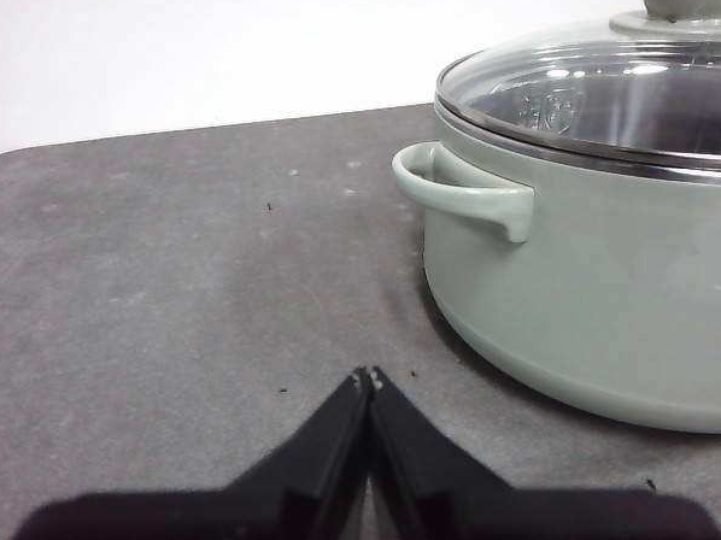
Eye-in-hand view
i need the depth for the steamer located at x=598, y=310
Report lengths in cm. Answer in a sentence. -> The steamer located at x=598, y=310 appears at a camera distance of 21.9 cm.
Please report the distance between the lens and point x=229, y=60. Report lengths in cm. Answer in a sentence. -> The distance from the camera to point x=229, y=60 is 71.8 cm.
What distance separates point x=188, y=465 from the camera (cm)? Answer in a sentence. -> The camera sees point x=188, y=465 at a depth of 26.2 cm.
Find out if point x=362, y=463 is farther than 20 cm from the camera
Return a boolean. -> false
